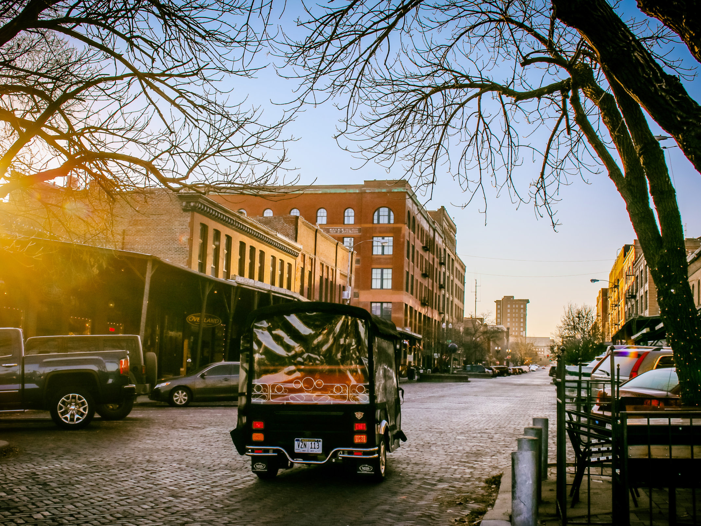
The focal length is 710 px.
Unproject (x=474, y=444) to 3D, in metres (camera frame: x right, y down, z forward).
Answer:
(2.33, 3.42, 13.35)

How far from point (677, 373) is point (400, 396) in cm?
479

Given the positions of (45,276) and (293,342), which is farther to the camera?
(45,276)

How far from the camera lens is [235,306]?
33206 millimetres

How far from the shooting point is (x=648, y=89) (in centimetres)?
557

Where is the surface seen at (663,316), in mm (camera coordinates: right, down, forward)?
(3688, 625, 8367)

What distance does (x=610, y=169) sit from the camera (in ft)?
30.3

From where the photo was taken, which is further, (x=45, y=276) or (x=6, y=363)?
(x=45, y=276)

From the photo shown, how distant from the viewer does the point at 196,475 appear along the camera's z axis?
30.2ft

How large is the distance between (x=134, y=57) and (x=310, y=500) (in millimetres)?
6184

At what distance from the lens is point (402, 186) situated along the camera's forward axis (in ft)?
37.7

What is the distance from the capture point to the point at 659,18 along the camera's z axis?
17.7 feet

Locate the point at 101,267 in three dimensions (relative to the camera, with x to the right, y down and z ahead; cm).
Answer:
(-847, 16, 2388)

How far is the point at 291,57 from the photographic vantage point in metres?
7.82

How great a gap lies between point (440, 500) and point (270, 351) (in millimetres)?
2866

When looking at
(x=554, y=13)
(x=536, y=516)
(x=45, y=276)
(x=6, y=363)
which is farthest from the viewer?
(x=45, y=276)

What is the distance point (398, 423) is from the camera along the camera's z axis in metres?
10.8

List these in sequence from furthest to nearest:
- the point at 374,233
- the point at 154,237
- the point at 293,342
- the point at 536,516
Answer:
the point at 374,233, the point at 154,237, the point at 293,342, the point at 536,516

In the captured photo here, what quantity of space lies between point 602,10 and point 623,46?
330mm

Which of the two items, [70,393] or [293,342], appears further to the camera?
[70,393]

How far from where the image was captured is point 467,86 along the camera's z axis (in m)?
9.52

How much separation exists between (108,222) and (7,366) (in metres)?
3.46

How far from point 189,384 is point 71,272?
19.0 feet
